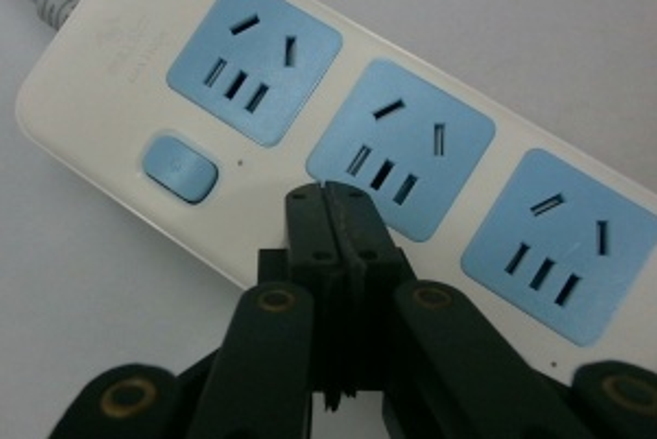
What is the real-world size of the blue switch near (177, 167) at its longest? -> That's around 0.7 in.
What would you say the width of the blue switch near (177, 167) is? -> I'd put it at 0.4 in.
